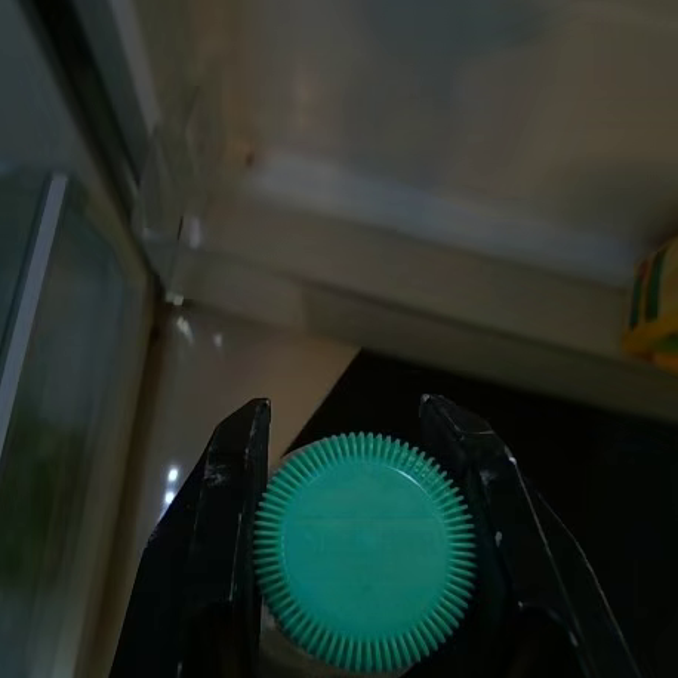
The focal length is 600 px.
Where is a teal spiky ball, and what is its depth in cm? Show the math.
Position in the image: (366, 549)
Opposite edges: (364, 434), (364, 671)
Size in pixels = 671 - 434 = 237 px
Actual size ≈ 2.9 cm
Depth = focal length × actual size / size in pixels = 600 × 2.9 / 237 = 7.3 cm
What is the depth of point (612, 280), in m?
0.429
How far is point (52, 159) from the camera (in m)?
0.449
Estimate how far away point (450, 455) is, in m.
0.092
